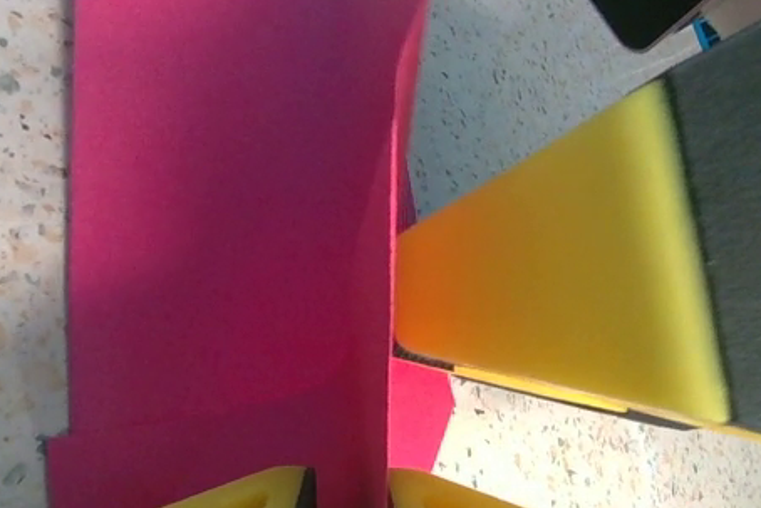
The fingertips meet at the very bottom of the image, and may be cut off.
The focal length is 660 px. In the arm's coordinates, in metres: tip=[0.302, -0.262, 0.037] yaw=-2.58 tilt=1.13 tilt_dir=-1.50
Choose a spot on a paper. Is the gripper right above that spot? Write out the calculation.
Paper: at (238, 228)
Spot straight below the gripper: (345, 498)
Offset right in the picture ≈ -0.006 m
Offset up in the picture ≈ 0.051 m
Picture right, in the arm's axes = (cos(yaw), sin(yaw)) = (cos(-2.58), sin(-2.58)) = (-0.846, -0.533)
Picture up, in the arm's axes = (-sin(yaw), cos(yaw)) = (0.533, -0.846)
Move = offset right × picture right + offset up × picture up = -0.006 × (-0.846, -0.533) + 0.051 × (0.533, -0.846) = (0.032, -0.040) m
Goal = tip + move = (0.302, -0.262) + (0.032, -0.040) = (0.334, -0.302) m
Distance to move = √(0.032² + (-0.040)²) = 0.051 m
Lined up (within 0.02 m)? 0.051 ≥ 0.02, so no
